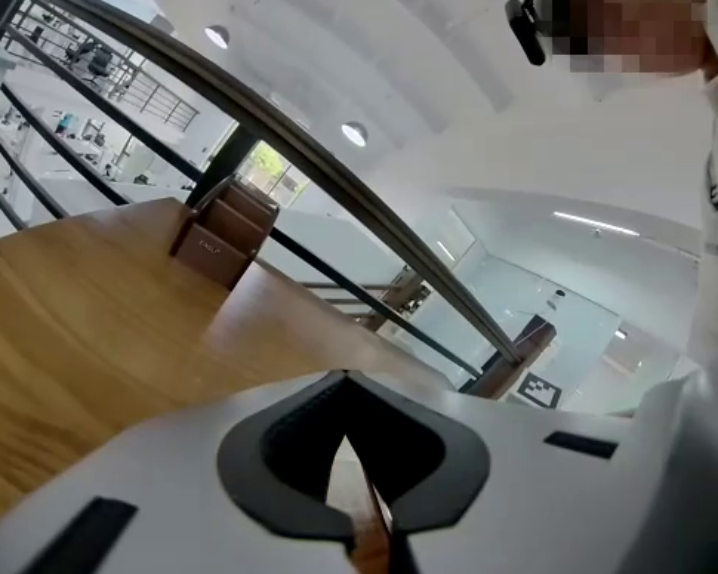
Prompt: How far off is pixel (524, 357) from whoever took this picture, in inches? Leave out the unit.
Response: 45.4

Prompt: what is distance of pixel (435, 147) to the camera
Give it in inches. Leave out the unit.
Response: 137.6

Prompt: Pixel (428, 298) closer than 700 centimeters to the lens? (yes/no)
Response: yes

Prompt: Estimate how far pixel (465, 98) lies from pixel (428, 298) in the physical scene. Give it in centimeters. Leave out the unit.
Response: 355.4

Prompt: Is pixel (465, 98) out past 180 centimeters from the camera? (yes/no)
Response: yes

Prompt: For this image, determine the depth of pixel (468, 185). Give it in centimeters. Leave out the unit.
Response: 233.9

